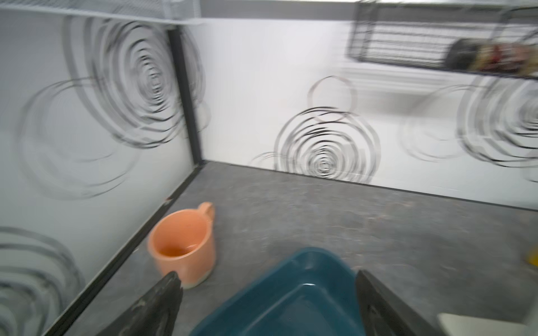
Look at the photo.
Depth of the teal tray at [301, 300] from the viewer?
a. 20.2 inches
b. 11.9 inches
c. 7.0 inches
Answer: b. 11.9 inches
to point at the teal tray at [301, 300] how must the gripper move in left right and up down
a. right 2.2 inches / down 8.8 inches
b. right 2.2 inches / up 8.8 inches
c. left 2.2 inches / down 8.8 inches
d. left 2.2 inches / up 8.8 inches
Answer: a. right 2.2 inches / down 8.8 inches
